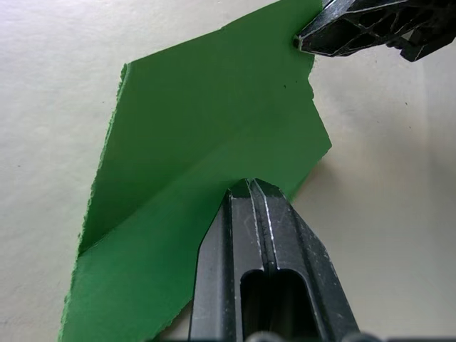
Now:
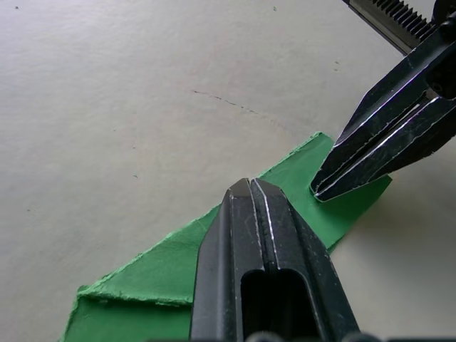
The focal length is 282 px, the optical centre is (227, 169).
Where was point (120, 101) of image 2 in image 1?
[110, 75]
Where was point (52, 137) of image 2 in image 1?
[44, 103]
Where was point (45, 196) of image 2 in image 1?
[36, 154]
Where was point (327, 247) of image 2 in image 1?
hidden
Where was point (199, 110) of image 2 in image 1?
hidden
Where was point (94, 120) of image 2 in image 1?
[85, 90]
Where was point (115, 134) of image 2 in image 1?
[105, 105]
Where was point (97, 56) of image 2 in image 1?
[90, 32]
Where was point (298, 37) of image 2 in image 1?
hidden
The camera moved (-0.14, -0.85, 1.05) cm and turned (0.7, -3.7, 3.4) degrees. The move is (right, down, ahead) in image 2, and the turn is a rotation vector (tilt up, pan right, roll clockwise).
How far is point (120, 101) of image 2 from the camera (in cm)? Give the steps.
Match in image 1: (110, 75)
Lens distortion: small
Corrected for the turn = (110, 75) rotated by (-0.7, 3.7, -3.4) degrees = (126, 87)
Shift in y = 87 − 101 = -14 px
Pixels from centre = 87 − 169 = -82 px
Depth = (focal length × move down − pixels from centre × move ahead) ÷ shift = (282 × (-0.85) − (-82) × 1.05) ÷ (-14) = (-239.7 − (-86.1)) ÷ (-14) = -153.6 ÷ (-14) = 11.0 cm
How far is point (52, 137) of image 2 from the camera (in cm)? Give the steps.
Match in image 1: (44, 103)
Lens distortion: small
Corrected for the turn = (44, 103) rotated by (-0.7, 3.7, -3.4) degrees = (66, 119)
Shift in y = 119 − 137 = -18 px
Pixels from centre = 119 − 169 = -50 px
Depth = (focal length × move down − pixels from centre × move ahead) ÷ shift = (282 × (-0.85) − (-50) × 1.05) ÷ (-18) = (-239.7 − (-52.5)) ÷ (-18) = -187.2 ÷ (-18) = 10.4 cm
